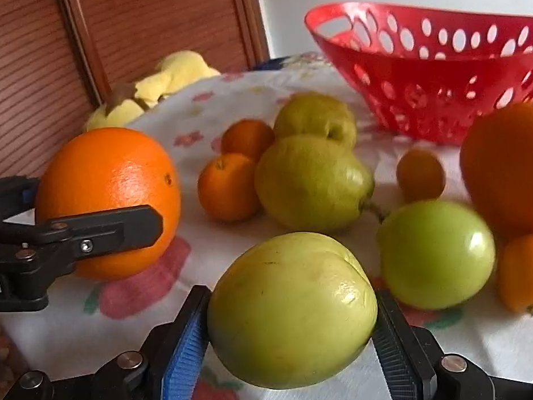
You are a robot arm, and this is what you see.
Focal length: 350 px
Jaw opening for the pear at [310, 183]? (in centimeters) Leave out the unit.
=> 6.4
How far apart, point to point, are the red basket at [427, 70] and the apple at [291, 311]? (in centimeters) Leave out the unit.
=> 16.9
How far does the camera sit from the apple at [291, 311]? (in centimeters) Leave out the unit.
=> 8.6
